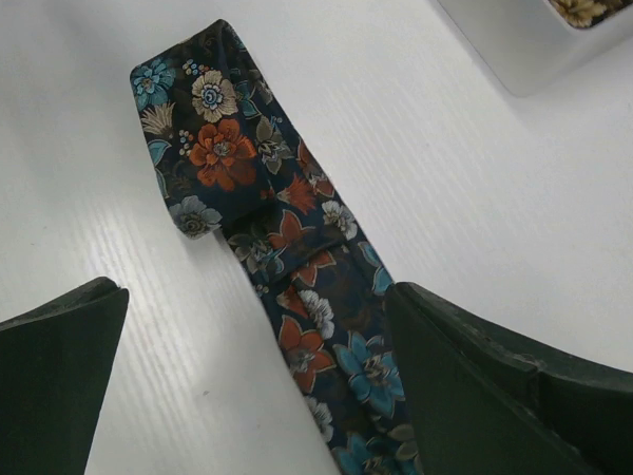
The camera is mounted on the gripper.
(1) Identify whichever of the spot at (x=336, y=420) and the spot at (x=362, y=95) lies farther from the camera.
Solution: the spot at (x=362, y=95)
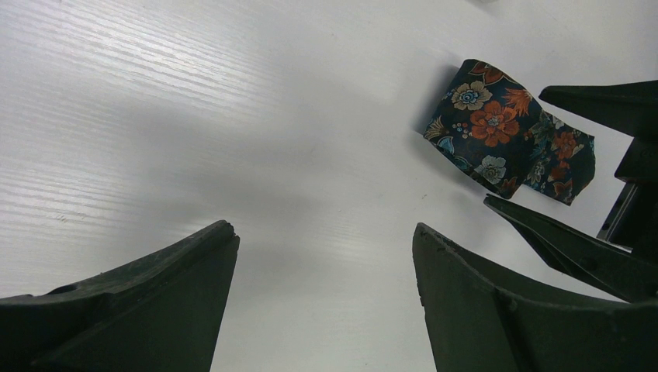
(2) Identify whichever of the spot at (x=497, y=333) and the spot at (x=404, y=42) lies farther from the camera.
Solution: the spot at (x=404, y=42)
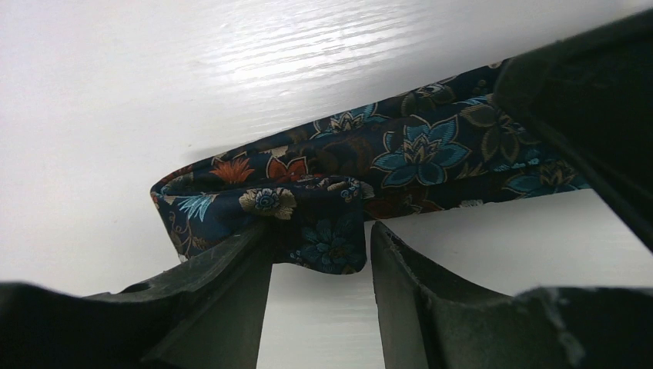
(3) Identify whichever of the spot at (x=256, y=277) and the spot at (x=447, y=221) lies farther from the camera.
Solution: the spot at (x=447, y=221)
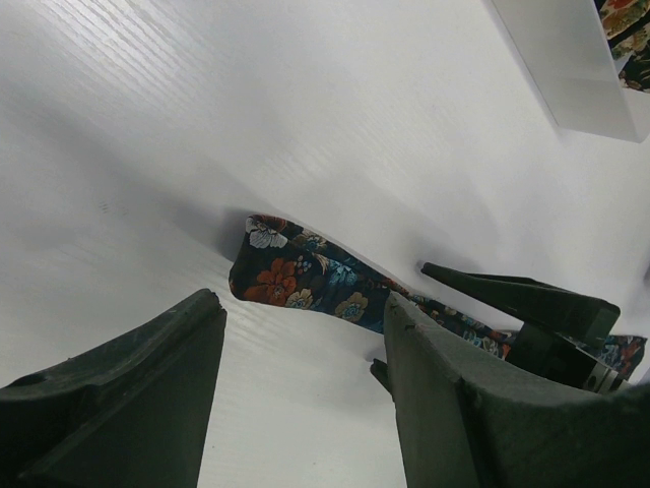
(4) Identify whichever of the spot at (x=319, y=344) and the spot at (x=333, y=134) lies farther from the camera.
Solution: the spot at (x=319, y=344)
